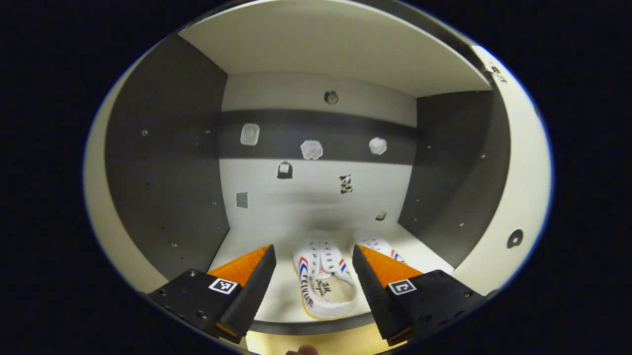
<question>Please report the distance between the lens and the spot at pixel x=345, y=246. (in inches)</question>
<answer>12.6 inches</answer>
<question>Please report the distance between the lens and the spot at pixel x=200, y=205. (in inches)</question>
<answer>8.7 inches</answer>
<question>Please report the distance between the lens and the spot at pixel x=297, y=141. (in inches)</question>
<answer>12.6 inches</answer>
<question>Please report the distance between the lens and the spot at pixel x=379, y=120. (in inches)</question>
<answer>13.1 inches</answer>
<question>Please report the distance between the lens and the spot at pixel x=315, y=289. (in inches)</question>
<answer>6.8 inches</answer>
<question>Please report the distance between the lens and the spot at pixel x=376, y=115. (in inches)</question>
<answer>12.9 inches</answer>
